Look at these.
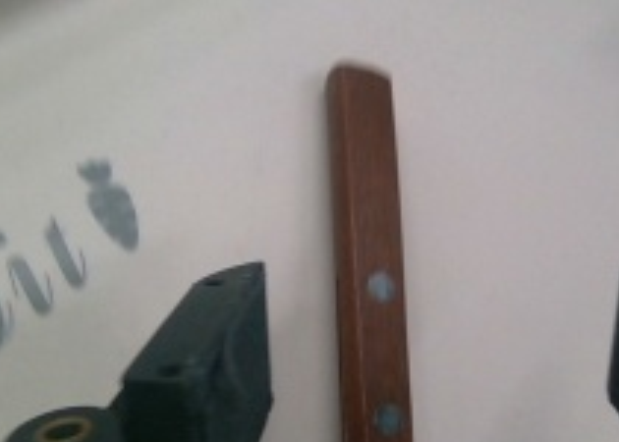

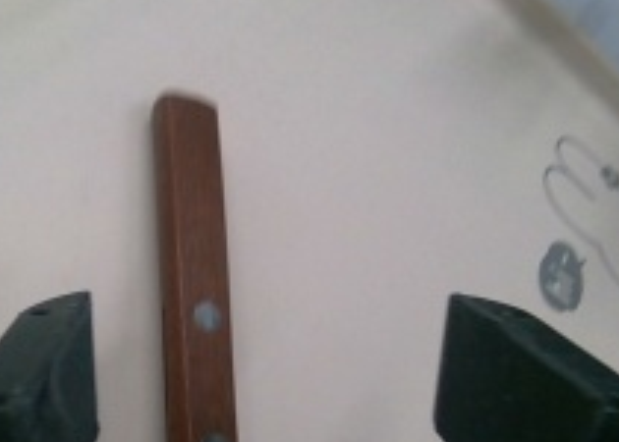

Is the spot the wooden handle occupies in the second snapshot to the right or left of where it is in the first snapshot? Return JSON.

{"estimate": "left"}

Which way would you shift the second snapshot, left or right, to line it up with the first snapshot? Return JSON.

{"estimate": "right"}

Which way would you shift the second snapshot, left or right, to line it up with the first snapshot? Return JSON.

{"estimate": "right"}

